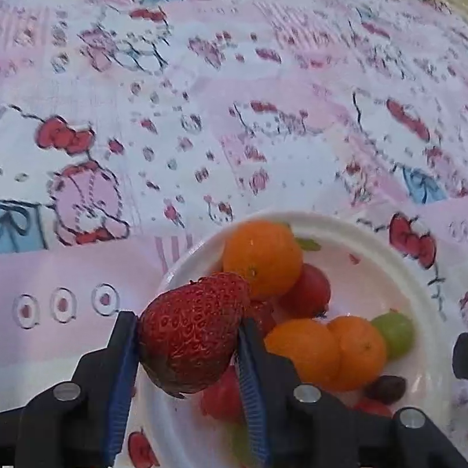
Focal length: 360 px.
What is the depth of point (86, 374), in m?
0.087
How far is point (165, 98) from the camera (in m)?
0.276
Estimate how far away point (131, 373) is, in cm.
9.9
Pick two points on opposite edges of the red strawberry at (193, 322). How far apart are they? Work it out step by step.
Physical size ≈ 3.5 cm
Edge pixels: (179, 286), (217, 380)
Size in pixels = √((217 - 179)² + (380 - 286)²) = 101 px
